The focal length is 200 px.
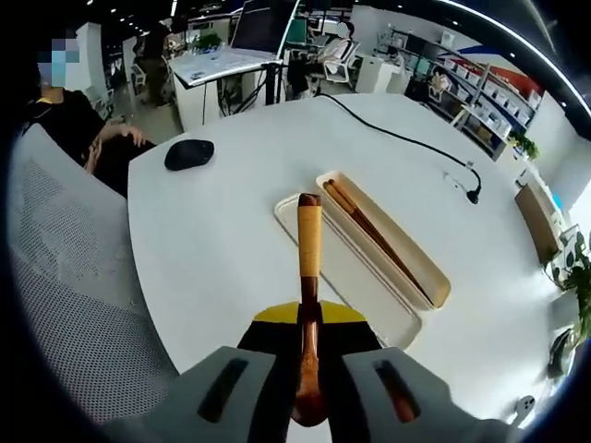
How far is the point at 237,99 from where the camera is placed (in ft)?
6.966

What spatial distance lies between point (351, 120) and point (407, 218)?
32.0 centimetres

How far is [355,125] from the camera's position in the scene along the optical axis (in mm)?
452

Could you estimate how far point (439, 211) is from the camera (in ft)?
0.993

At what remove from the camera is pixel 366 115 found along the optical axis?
50.8cm

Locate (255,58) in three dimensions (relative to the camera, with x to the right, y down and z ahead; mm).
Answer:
(-150, -466, 427)

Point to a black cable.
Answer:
[407,140]

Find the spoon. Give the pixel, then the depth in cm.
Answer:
(309, 277), 11.9 cm

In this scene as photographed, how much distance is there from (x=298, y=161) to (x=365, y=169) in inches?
4.78

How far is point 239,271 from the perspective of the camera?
205 mm

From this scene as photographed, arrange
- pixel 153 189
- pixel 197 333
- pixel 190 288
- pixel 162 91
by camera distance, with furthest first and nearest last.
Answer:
pixel 162 91, pixel 153 189, pixel 190 288, pixel 197 333

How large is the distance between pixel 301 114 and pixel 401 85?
3975mm

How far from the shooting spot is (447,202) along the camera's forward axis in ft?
1.060

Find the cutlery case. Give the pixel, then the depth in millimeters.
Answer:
(361,253), 234 millimeters

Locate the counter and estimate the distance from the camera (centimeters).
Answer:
[212,241], 22.2 centimeters

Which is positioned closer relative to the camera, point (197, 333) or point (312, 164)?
point (197, 333)

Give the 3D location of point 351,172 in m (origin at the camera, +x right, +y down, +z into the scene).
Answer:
(0.079, -0.076, 0.331)

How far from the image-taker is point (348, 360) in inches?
2.16

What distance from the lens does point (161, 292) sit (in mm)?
171

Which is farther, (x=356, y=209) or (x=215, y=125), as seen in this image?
(x=215, y=125)

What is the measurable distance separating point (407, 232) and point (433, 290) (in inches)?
3.89
